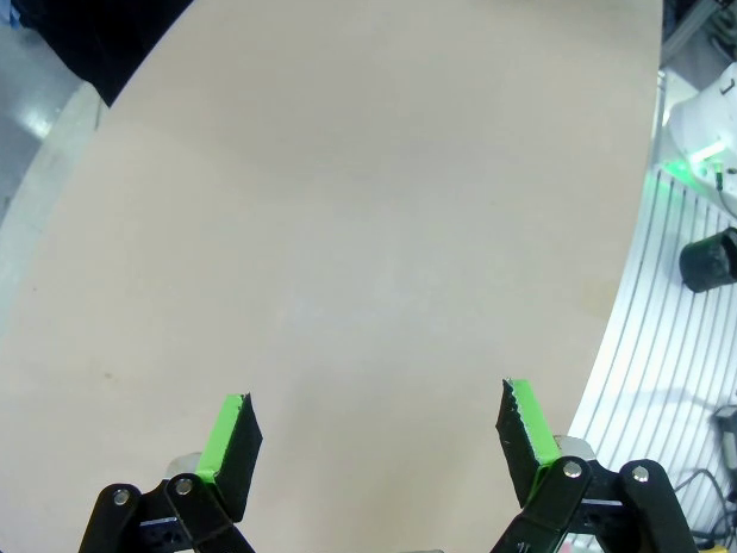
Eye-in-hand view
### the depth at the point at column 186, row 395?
Approximately 36.8 centimeters.

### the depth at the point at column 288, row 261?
Approximately 39.6 centimeters.

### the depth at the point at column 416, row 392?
Approximately 37.5 centimeters.

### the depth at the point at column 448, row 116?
Approximately 43.1 centimeters.

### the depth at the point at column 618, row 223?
Approximately 41.5 centimeters.

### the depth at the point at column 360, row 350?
Approximately 38.1 centimeters.

